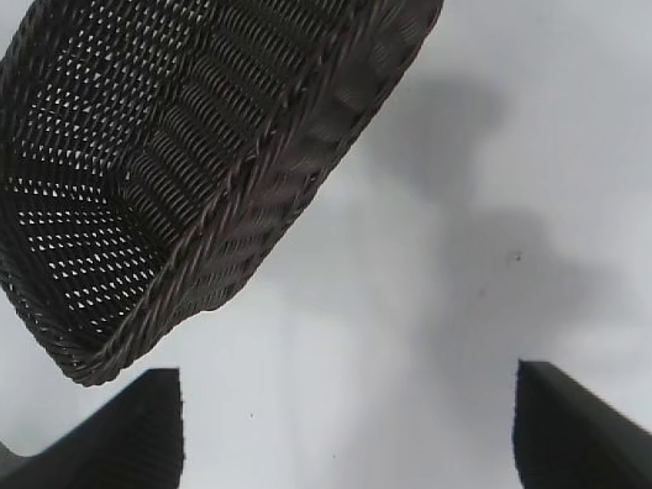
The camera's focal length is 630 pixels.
viewer distance to the surface at (x=131, y=71):
382 mm.
lens-to-surface at (x=601, y=319) distance:
272 mm.
the surface at (x=601, y=319) / the surface at (x=259, y=395) distance:
187 mm.
the surface at (x=557, y=342) → the surface at (x=600, y=8) length:
157 mm.
the surface at (x=600, y=8) depth (from camera):
297 mm.
lens-to-surface at (x=108, y=467) distance:
88 mm.
